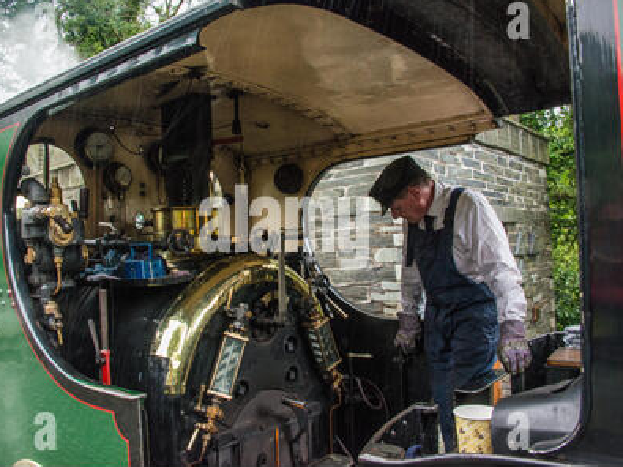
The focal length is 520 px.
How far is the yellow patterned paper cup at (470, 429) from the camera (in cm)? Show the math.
Edges: (473, 404), (473, 454)
True size ≈ 15.6 cm
Size in the image = 454 − 404 = 50 px
Depth = focal length × true size / size in the image = 520 × 15.6 / 50 = 162.2 cm
